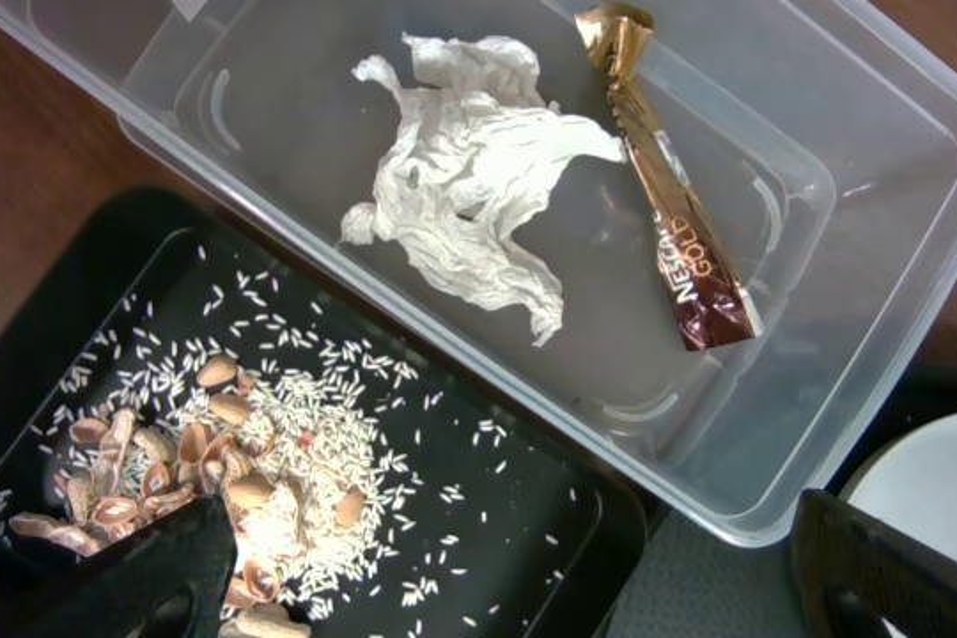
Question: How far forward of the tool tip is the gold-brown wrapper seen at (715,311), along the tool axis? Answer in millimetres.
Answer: 175 millimetres

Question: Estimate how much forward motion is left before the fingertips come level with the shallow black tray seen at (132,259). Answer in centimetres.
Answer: 17.9 centimetres

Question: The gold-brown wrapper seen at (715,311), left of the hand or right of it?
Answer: Right

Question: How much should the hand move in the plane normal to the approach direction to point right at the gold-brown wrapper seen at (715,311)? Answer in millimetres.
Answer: Right by 93 millimetres; down by 43 millimetres

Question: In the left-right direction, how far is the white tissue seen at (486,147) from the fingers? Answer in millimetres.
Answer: Left by 13 millimetres

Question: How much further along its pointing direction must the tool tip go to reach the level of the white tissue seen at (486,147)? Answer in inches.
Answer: 7.0 inches

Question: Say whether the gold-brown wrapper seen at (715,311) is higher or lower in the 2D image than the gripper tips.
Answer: Higher

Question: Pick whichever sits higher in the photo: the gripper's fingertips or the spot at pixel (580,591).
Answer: The gripper's fingertips

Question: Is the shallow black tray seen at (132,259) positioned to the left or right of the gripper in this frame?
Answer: Left

